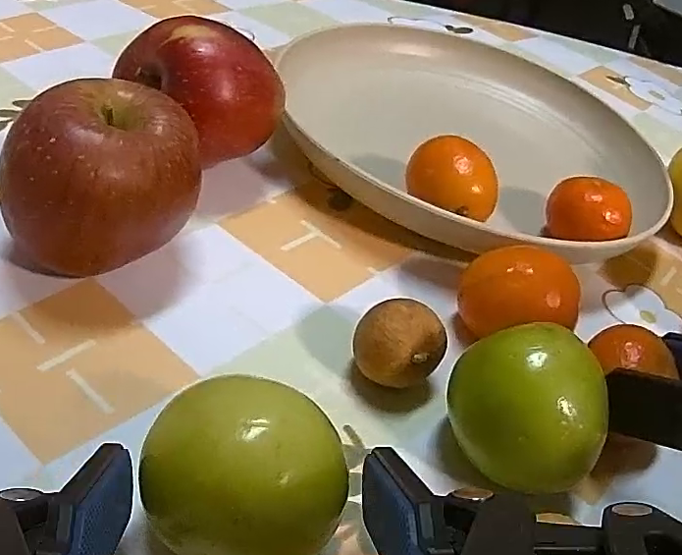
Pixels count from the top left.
which of the spot at (264,13) and the spot at (599,218) does the camera see from farther away
Answer in a sentence.
Answer: The spot at (264,13) is further.
Which is more close to camera, the spot at (20,512) or the spot at (35,318)? Answer in a sentence.
Answer: It's the spot at (20,512).
need distance the spot at (510,182) to the spot at (20,512)
Use millimetres. Tell me briefly.
Answer: Roughly 287 millimetres.
Report the depth value at the spot at (471,50). Use millimetres. Tell me briefly.
Answer: About 413 millimetres from the camera.
